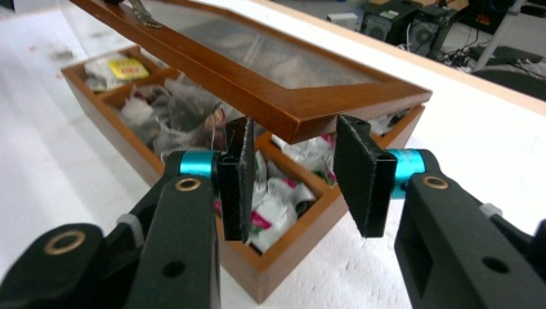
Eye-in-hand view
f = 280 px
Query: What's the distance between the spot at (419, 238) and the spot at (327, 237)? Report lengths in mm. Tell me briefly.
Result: Just about 133mm.
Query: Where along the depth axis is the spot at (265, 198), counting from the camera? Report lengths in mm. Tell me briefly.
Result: Its depth is about 164mm.
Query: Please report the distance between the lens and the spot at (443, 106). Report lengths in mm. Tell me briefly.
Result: 324mm from the camera.
